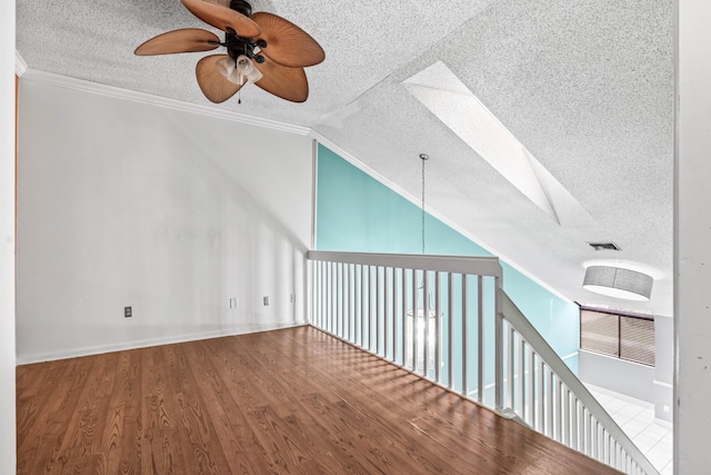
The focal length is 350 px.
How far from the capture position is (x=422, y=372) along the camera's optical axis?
2.75 meters

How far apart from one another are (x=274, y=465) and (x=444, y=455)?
83cm

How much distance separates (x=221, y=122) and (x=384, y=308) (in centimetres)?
264

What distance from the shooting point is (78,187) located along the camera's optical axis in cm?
307

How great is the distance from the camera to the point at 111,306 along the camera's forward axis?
3.21 metres

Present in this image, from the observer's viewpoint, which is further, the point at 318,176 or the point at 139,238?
the point at 318,176

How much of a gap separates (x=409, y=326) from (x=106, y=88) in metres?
3.48

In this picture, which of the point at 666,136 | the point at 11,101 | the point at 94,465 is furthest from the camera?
the point at 666,136

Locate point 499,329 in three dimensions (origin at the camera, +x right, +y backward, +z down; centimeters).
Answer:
(88, -213, 56)

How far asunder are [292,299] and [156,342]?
4.80 ft

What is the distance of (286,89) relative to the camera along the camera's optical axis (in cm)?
239

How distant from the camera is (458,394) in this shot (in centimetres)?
238

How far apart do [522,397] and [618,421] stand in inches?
215

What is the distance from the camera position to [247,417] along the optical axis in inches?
81.1

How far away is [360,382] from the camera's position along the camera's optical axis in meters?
2.59

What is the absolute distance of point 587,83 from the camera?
2.35 metres

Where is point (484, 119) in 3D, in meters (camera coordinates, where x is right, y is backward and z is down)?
(1.28, -3.43, -1.16)

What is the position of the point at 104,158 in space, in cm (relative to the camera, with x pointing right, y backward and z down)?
(-229, -318, -72)

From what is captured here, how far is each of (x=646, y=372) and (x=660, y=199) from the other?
5.03 meters

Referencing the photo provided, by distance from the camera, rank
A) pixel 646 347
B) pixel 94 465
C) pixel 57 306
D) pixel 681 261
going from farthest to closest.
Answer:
pixel 646 347 > pixel 57 306 > pixel 94 465 > pixel 681 261

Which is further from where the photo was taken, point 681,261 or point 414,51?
point 414,51

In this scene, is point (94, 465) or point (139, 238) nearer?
point (94, 465)

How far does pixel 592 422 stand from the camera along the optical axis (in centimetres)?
275
